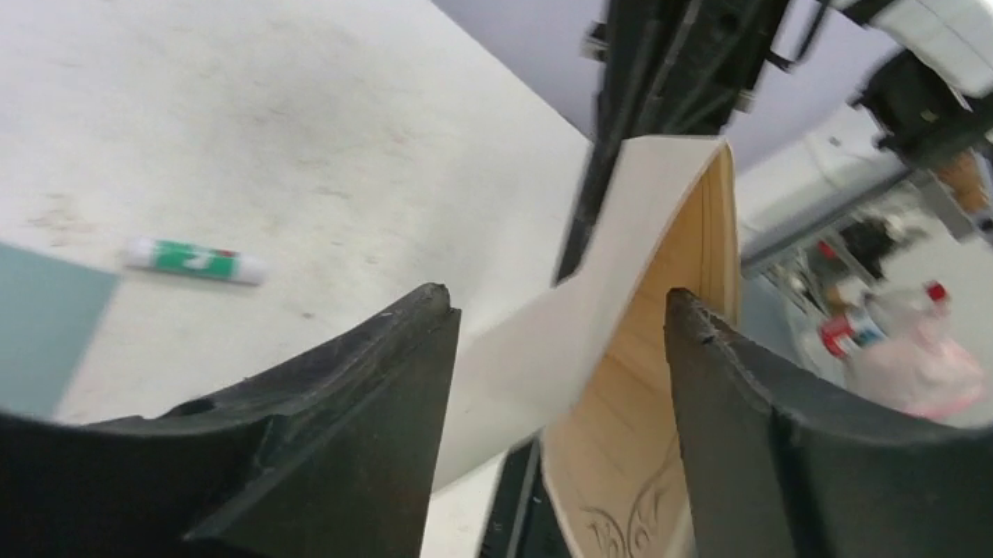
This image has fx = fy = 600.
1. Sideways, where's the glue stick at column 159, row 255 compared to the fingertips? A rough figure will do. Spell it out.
twenty-six centimetres to the left
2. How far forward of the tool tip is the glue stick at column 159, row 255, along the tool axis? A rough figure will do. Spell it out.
fourteen centimetres
